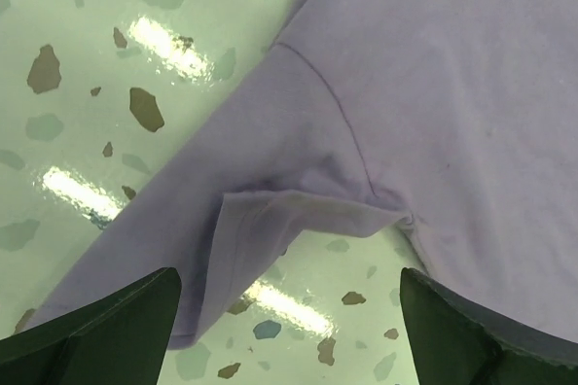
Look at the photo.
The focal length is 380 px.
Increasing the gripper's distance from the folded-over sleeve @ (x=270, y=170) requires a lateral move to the right.
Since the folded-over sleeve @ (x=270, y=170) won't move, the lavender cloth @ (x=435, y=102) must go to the left in the image to meet it.
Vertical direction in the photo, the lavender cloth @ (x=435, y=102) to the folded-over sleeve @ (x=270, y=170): down.
